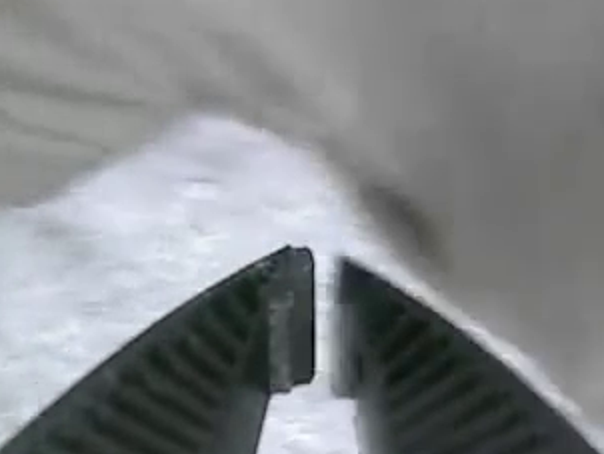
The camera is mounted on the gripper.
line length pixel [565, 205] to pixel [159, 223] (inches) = 2.9
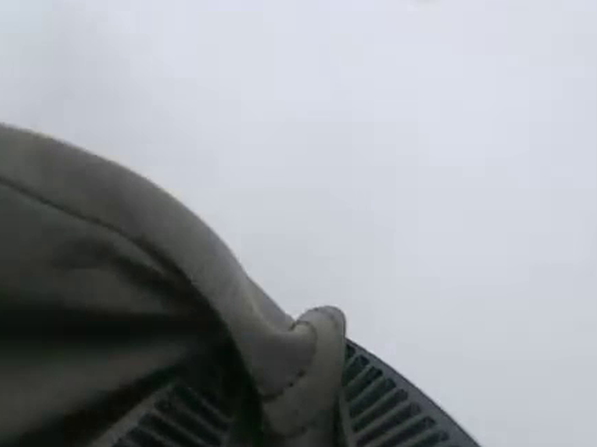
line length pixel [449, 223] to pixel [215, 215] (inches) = 8.2
